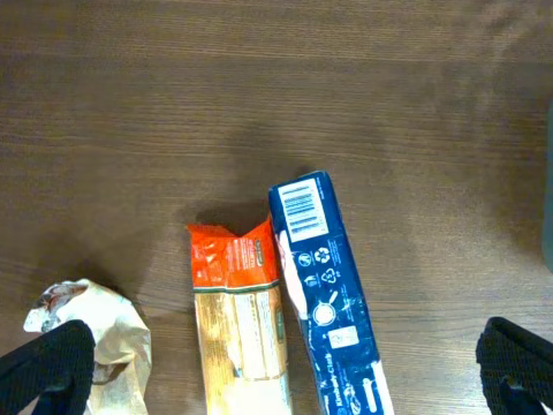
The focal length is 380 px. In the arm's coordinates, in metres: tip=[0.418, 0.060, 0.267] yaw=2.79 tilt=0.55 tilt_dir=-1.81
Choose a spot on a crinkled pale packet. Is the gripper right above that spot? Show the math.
Crinkled pale packet: at (81, 300)
Going straight down, the gripper lands at: (314, 274)
Error right in the image ≈ -0.210 m
Error up in the image ≈ -0.028 m
Image right, in the arm's axes = (cos(yaw), sin(yaw)) = (cos(2.79), sin(2.79)) = (-0.939, 0.344)
Image up, in the arm's axes = (-sin(yaw), cos(yaw)) = (-0.344, -0.939)
Move = error right × image right + error up × image up = -0.210 × (-0.939, 0.344) + (-0.028) × (-0.344, -0.939) = (0.207, -0.046) m
Goal = tip + move = (0.418, 0.060) + (0.207, -0.046) = (0.625, 0.014) m
Distance to move = √(0.207² + (-0.046)²) = 0.212 m
Lined up (within 0.02 m)? 0.212 ≥ 0.02, so no
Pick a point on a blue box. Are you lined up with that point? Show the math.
Blue box: at (318, 266)
Going straight down, the gripper lands at: (314, 274)
Error right in the image ≈ 0.002 m
Error up in the image ≈ 0.006 m
Image right, in the arm's axes = (cos(yaw), sin(yaw)) = (cos(2.79), sin(2.79)) = (-0.939, 0.344)
Image up, in the arm's axes = (-sin(yaw), cos(yaw)) = (-0.344, -0.939)
Move = error right × image right + error up × image up = 0.002 × (-0.939, 0.344) + 0.006 × (-0.344, -0.939) = (-0.004, -0.005) m
Goal = tip + move = (0.418, 0.060) + (-0.004, -0.005) = (0.414, 0.055) m
Distance to move = √((-0.004)² + (-0.005)²) = 0.006 m
Lined up (within 0.02 m)? 0.006 < 0.02, so yes
